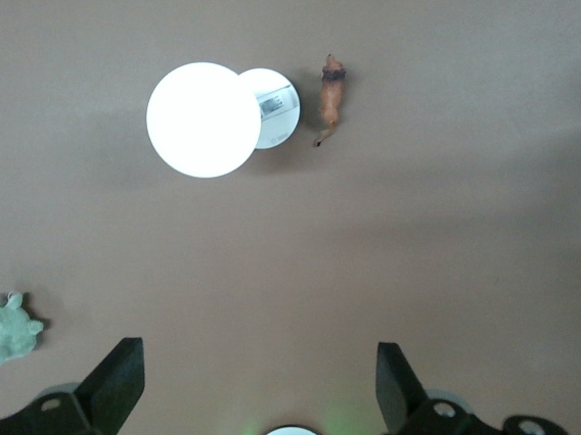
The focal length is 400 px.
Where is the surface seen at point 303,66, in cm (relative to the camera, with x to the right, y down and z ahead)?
(2.0, -23.5, 61.4)

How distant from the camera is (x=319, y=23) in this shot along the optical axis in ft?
1.969

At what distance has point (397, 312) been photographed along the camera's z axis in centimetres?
70.5

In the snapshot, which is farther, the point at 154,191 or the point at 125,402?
the point at 154,191

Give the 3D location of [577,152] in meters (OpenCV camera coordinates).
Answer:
(0.470, -0.107, 0.649)

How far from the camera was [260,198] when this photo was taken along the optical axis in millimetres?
657

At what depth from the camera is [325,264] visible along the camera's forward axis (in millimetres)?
684

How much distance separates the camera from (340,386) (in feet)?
2.411

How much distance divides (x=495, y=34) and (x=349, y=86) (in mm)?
237

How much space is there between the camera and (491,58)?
0.615 m

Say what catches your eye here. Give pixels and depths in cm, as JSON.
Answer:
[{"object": "lion", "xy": [331, 95], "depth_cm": 57.3}]

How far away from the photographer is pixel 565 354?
728mm

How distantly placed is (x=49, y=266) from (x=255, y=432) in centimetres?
48.4

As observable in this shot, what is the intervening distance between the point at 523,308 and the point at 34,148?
2.882 ft

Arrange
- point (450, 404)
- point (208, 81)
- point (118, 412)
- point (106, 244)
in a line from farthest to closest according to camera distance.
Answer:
point (106, 244) > point (208, 81) > point (118, 412) > point (450, 404)

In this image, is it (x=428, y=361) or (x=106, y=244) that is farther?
(x=428, y=361)

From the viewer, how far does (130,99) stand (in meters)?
0.619

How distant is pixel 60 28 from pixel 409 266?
67.7 cm
